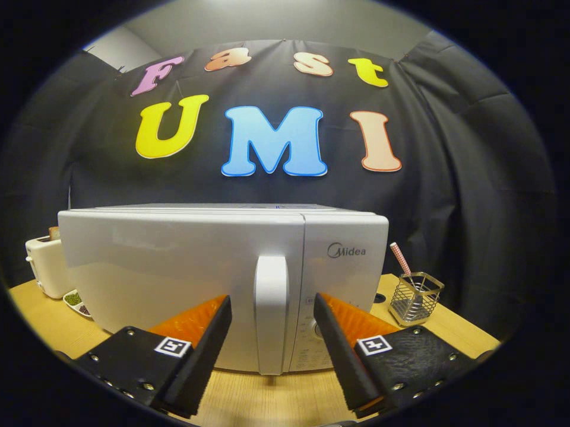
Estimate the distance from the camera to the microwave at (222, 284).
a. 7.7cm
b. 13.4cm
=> b
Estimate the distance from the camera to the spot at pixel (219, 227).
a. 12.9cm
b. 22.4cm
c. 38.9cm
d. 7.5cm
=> a
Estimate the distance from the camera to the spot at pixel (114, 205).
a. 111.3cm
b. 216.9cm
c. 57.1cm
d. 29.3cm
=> c
